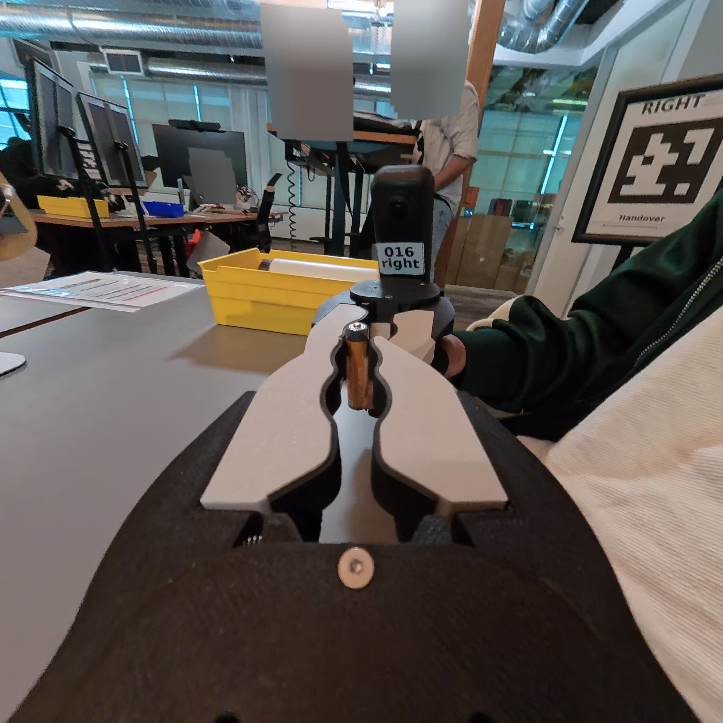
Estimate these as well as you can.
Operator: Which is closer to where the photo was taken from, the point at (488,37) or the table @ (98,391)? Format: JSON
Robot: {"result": "table @ (98,391)"}
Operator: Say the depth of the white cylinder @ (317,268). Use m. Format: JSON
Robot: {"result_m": 0.522}
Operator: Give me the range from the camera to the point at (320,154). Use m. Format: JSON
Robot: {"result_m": 1.897}
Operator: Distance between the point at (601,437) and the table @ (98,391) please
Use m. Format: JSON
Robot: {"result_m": 0.478}
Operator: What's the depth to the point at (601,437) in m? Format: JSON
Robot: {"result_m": 0.235}
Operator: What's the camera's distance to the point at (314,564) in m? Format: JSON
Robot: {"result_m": 0.050}
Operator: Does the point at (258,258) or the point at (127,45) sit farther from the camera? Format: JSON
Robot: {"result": "point at (127,45)"}
